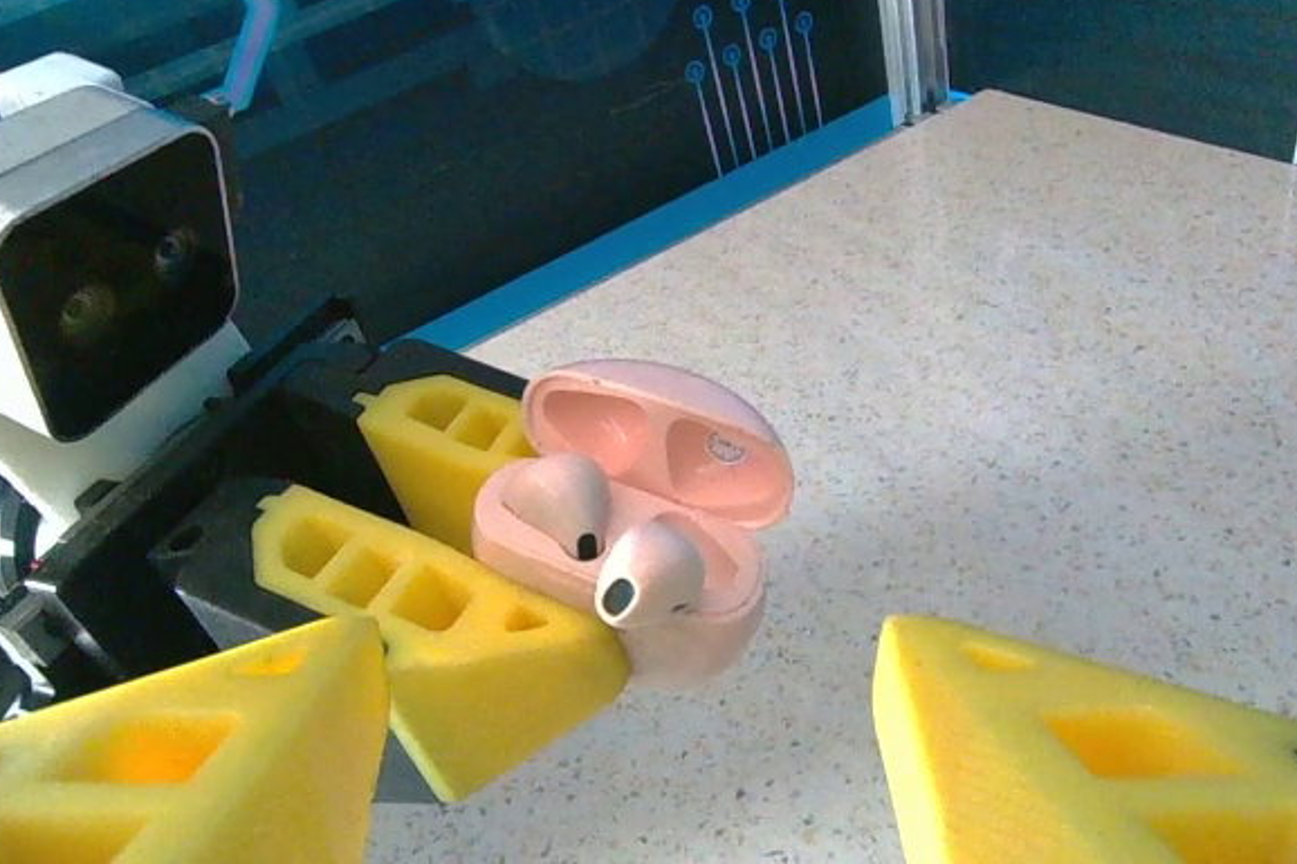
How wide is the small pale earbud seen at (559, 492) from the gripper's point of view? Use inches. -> 0.6 inches
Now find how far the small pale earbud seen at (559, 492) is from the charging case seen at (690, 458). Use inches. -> 0.9 inches
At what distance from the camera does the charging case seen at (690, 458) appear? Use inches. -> 5.7 inches
